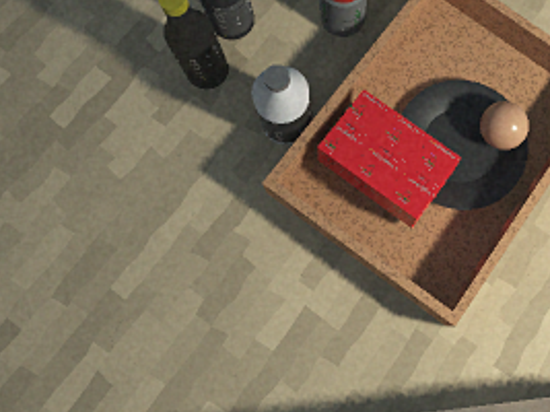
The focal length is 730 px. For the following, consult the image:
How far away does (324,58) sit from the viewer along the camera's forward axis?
1039mm

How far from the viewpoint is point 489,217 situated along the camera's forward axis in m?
0.978

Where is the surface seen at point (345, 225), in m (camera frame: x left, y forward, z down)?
(-0.096, 0.994, 0.025)

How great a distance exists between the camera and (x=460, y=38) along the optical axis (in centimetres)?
102.4

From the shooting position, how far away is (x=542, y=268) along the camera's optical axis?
3.159 ft

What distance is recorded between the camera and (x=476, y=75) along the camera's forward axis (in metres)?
1.013

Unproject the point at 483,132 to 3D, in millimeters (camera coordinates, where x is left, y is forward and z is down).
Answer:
(-281, 952, -99)

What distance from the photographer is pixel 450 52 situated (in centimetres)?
102.2

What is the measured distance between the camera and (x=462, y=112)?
3.285 ft

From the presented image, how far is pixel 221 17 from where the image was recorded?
0.979 meters

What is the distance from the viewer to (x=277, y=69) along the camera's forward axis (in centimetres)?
84.6
